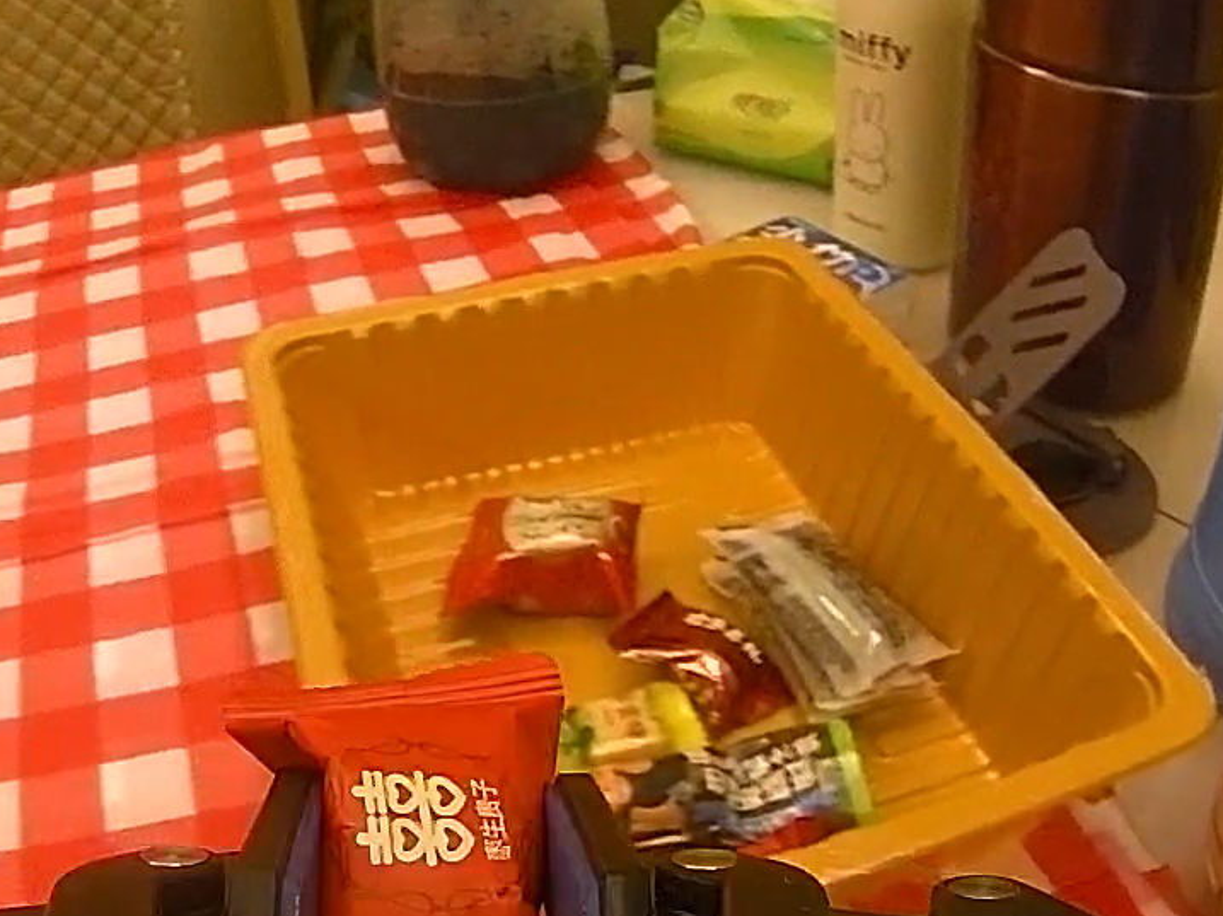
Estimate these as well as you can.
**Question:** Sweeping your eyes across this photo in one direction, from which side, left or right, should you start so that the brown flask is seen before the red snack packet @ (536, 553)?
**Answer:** right

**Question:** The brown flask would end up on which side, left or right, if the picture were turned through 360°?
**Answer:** right

